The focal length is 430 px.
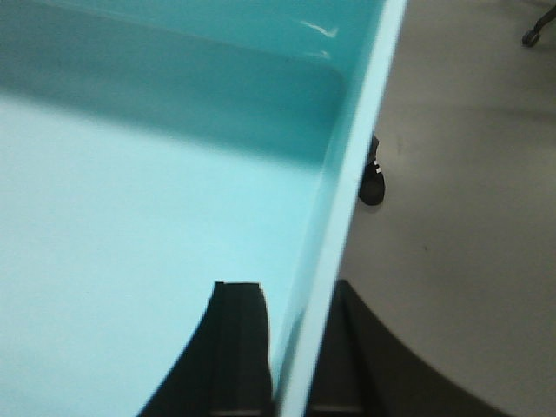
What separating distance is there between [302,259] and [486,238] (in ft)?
3.087

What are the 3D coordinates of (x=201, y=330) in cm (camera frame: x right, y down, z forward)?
(-1.6, 3.0, 9.4)

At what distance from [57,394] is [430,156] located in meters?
1.353

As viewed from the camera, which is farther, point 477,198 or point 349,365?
point 477,198

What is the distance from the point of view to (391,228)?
1.016 m

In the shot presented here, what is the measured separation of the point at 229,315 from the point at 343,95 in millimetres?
142

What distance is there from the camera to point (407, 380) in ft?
0.241

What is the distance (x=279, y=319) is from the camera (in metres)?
0.211

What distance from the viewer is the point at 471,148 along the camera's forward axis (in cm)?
142.7

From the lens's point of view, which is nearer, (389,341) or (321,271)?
(389,341)

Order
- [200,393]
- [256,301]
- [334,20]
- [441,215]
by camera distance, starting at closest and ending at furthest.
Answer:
[200,393] → [256,301] → [334,20] → [441,215]

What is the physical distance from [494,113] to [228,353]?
1606 millimetres

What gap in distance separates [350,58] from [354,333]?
163mm

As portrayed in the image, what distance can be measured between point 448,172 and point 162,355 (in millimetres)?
1340

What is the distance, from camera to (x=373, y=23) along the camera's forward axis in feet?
0.551

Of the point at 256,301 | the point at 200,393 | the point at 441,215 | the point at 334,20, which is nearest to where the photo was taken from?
the point at 200,393

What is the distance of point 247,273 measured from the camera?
20.0 cm

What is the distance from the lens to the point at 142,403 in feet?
0.689

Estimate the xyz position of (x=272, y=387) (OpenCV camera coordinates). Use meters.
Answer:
(-0.001, 0.038, 0.085)

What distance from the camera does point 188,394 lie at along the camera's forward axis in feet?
0.242

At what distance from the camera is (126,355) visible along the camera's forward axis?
0.668 ft

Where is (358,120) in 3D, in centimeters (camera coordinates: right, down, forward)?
(2.5, -2.3, 13.2)

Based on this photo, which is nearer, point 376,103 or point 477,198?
point 376,103
